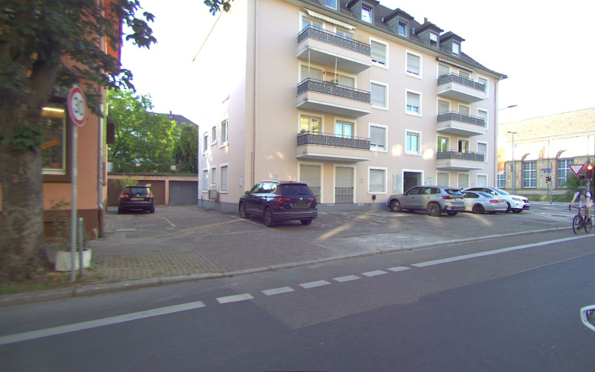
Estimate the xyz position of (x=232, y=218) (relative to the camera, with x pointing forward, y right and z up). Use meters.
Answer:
(12.63, -2.79, -1.19)

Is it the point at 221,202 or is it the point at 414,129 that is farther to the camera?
the point at 414,129

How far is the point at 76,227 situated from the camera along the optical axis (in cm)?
518

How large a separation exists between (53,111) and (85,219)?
2875 millimetres

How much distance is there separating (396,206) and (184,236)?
13.6 meters

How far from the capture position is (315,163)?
17.5m

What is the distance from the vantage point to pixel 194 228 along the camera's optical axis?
9876 mm

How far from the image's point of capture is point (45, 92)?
5.12 metres

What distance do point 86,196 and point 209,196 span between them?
10995 millimetres

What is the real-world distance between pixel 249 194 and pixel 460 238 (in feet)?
26.6

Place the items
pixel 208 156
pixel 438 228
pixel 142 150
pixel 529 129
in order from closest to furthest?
pixel 438 228 → pixel 208 156 → pixel 142 150 → pixel 529 129

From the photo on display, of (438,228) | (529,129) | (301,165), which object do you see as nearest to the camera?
(438,228)

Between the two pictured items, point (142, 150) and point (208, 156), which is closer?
point (208, 156)

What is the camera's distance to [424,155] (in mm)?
22368

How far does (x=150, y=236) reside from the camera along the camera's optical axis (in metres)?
8.49

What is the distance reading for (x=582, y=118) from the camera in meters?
48.3

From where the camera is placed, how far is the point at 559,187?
48181 millimetres

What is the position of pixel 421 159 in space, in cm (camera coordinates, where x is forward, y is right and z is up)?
(2224, 890, 202)

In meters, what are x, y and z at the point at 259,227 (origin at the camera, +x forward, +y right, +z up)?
(10.57, -1.41, -1.30)

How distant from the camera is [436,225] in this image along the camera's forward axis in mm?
12204

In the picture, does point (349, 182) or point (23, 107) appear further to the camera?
point (349, 182)

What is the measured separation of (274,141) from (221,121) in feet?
15.3

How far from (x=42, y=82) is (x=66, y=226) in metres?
2.29
